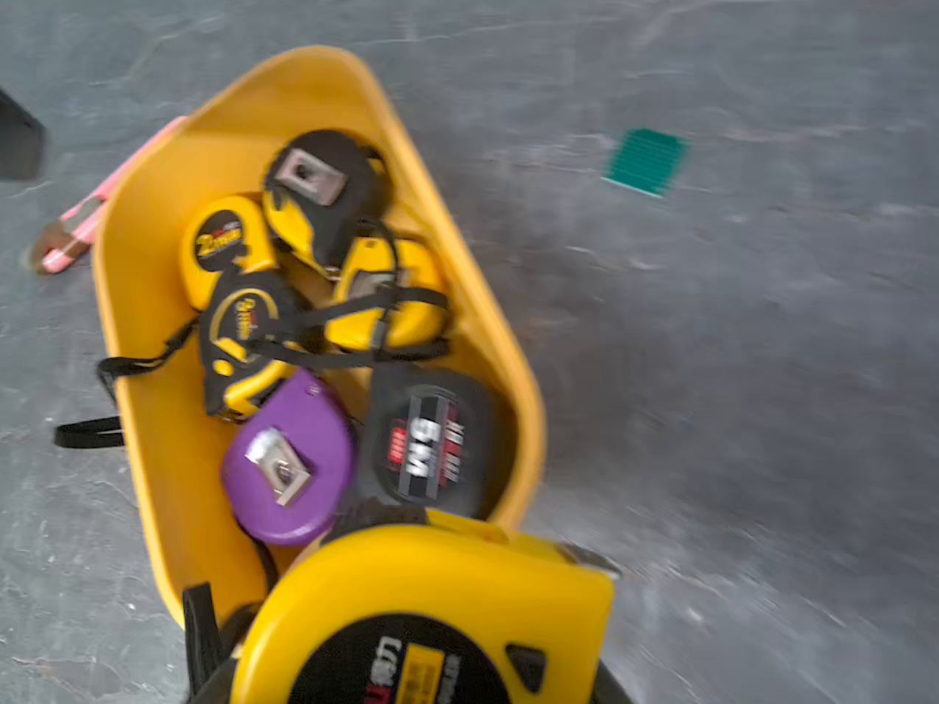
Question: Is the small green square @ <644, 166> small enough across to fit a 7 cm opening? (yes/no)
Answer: yes

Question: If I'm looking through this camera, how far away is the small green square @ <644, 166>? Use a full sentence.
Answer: Looking through the camera, the small green square @ <644, 166> is about 24.3 cm away.

